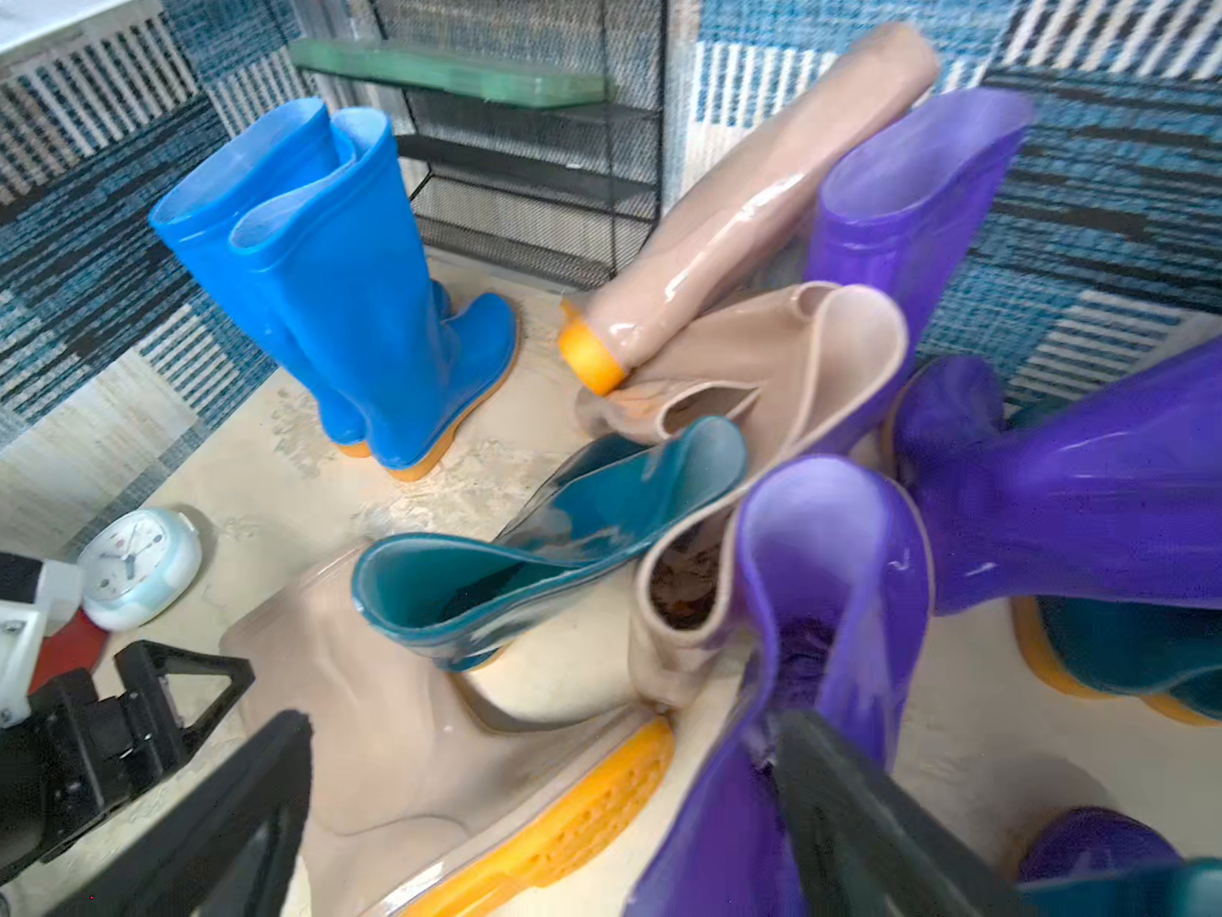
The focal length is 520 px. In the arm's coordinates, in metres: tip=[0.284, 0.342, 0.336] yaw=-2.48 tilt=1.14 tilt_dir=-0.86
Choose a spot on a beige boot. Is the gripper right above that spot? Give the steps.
Beige boot: pixel (459, 813)
Spot straight below the gripper: (596, 854)
Error right in the image ≈ -0.085 m
Error up in the image ≈ 0.018 m
Image right, in the arm's axes = (cos(yaw), sin(yaw)) = (cos(-2.48), sin(-2.48)) = (-0.789, -0.614)
Image up, in the arm's axes = (-sin(yaw), cos(yaw)) = (0.614, -0.789)
Move = error right × image right + error up × image up = -0.085 × (-0.789, -0.614) + 0.018 × (0.614, -0.789) = (0.078, 0.038) m
Goal = tip + move = (0.284, 0.342) + (0.078, 0.038) = (0.362, 0.380) m
Length of the move = √(0.078² + 0.038²) = 0.087 m
Lined up (within 0.02 m)? 0.087 ≥ 0.02, so no
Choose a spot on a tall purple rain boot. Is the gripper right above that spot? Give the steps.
Tall purple rain boot: pixel (1126, 501)
Spot straight below the gripper: (596, 854)
Error right in the image ≈ 0.272 m
Error up in the image ≈ 0.125 m
Image right, in the arm's axes = (cos(yaw), sin(yaw)) = (cos(-2.48), sin(-2.48)) = (-0.789, -0.614)
Image up, in the arm's axes = (-sin(yaw), cos(yaw)) = (0.614, -0.789)
Move = error right × image right + error up × image up = 0.272 × (-0.789, -0.614) + 0.125 × (0.614, -0.789) = (-0.138, -0.266) m
Goal = tip + move = (0.284, 0.342) + (-0.138, -0.266) = (0.146, 0.076) m
Length of the move = √((-0.138)² + (-0.266)²) = 0.300 m
Lined up (within 0.02 m)? 0.300 ≥ 0.02, so no
